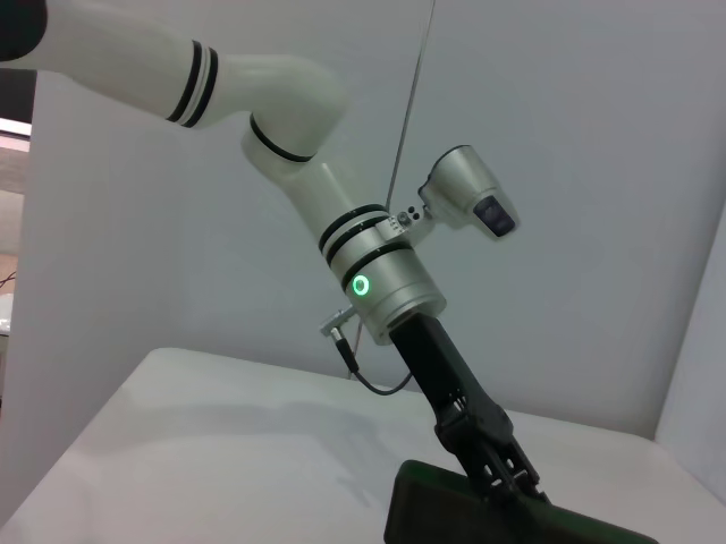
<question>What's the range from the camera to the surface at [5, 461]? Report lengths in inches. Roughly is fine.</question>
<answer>31</answer>
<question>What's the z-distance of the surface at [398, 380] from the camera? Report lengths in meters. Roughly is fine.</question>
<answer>0.77</answer>
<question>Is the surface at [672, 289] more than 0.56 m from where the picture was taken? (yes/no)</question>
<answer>Yes</answer>
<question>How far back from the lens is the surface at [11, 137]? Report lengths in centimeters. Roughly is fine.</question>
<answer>415</answer>
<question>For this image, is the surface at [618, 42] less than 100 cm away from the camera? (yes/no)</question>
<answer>Yes</answer>
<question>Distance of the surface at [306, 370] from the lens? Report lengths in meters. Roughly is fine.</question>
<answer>0.77</answer>
